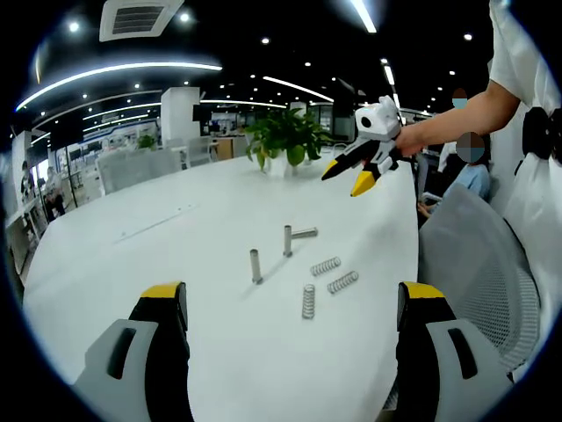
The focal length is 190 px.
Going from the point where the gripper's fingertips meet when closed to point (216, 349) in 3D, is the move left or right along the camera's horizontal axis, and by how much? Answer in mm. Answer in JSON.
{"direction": "left", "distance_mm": 87}

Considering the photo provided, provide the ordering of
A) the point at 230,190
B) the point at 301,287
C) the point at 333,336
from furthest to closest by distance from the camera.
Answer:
the point at 230,190, the point at 301,287, the point at 333,336

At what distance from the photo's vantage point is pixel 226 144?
4.50 m

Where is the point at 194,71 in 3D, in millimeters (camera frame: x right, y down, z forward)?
(-2519, -3572, 3535)

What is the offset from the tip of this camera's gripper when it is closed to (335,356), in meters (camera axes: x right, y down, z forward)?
(0.050, 0.111, 0.037)

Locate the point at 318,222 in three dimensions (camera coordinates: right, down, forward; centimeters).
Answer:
(7.1, 4.2, 44.3)

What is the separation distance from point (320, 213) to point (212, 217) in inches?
11.21

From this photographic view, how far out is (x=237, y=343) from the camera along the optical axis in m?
0.17

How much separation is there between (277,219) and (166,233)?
28.0 centimetres

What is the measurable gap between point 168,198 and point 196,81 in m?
5.65

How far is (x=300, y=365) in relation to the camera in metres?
0.14

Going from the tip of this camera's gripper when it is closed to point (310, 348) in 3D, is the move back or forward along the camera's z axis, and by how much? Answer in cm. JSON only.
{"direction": "forward", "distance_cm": 5.0}

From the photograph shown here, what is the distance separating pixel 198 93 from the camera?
461.2 centimetres

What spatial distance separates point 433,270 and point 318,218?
0.30m

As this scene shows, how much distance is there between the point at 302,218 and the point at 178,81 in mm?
5864

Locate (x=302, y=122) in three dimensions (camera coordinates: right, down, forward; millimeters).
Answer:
(56, -337, 706)

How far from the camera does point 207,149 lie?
2.95 meters

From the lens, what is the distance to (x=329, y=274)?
284mm

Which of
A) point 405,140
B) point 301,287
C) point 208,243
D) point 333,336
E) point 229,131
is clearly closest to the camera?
point 333,336

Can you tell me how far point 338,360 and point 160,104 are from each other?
6.88 m

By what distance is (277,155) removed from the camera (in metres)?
0.77

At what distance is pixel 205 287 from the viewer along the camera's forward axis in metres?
0.25

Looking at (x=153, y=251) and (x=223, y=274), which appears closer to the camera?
(x=223, y=274)

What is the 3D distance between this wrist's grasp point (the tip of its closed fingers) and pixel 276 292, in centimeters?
15.1

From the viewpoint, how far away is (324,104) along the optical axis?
16.287 ft

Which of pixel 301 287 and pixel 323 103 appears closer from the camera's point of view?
pixel 301 287

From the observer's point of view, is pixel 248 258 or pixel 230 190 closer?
pixel 248 258
